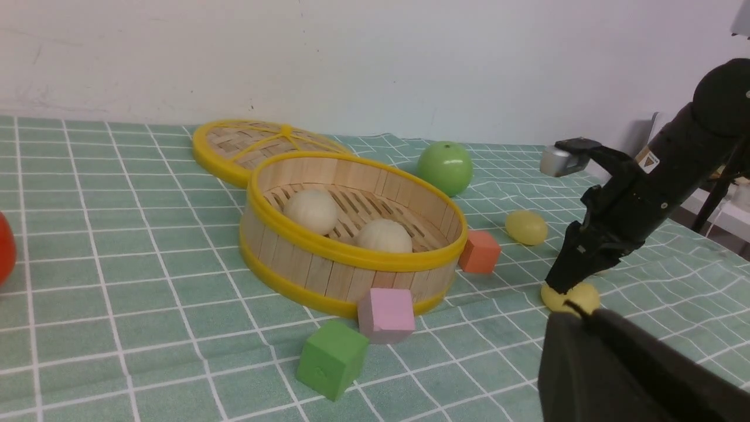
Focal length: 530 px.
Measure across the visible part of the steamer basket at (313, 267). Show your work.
Real size: about 19.2 cm
Opposite edges: (245, 208), (455, 265)
Size in pixels = sqrt((455 - 245)^2 + (265 - 208)^2) = 218 px
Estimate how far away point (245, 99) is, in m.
0.762
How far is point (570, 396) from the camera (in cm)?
9.4
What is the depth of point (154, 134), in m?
0.661
